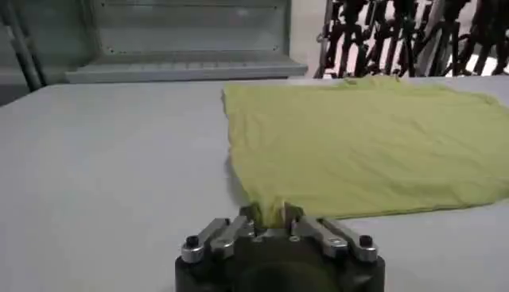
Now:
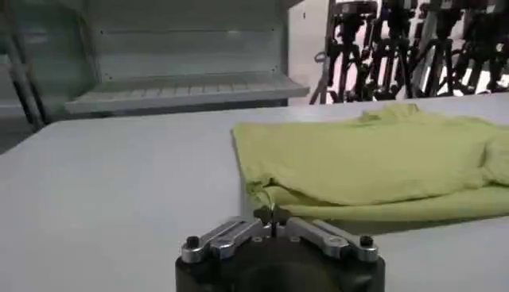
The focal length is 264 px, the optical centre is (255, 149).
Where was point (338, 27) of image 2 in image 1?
[341, 6]
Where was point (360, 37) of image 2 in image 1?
[363, 17]
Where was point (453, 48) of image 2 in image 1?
[461, 33]
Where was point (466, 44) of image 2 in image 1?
[473, 27]
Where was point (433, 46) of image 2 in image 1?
[440, 29]
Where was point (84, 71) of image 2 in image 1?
[86, 44]
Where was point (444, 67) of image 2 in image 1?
[450, 51]
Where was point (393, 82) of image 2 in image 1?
[396, 66]
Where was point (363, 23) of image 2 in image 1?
[366, 2]
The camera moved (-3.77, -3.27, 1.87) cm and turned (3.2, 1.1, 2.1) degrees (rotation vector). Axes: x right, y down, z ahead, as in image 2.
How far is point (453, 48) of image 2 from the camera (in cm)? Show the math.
Match in image 1: (461, 33)
Lens distortion: small
With the camera's turn undone = (461, 33) rotated by (-3.2, -1.1, -2.1) degrees = (444, 45)
Parallax in x = 444 - 453 = -9 px, too small to triangulate
Estimated depth ≈ 148.1 cm
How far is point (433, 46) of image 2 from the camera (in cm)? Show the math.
Match in image 1: (440, 29)
Lens distortion: small
With the camera's turn undone = (440, 29) rotated by (-3.2, -1.1, -2.1) degrees = (424, 41)
Parallax in x = 424 - 433 = -9 px, too small to triangulate
Estimated depth ≈ 135.7 cm
